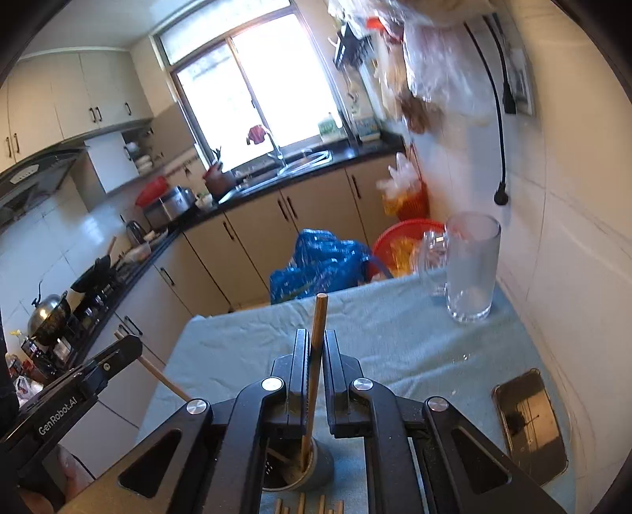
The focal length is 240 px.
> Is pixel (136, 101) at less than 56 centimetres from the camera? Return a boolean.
False
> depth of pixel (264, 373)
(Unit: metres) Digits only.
0.387
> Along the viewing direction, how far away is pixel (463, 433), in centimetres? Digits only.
4.9
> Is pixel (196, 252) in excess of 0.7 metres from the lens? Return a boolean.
True
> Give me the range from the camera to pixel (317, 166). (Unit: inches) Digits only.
48.3
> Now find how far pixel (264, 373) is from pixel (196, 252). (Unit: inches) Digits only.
54.9
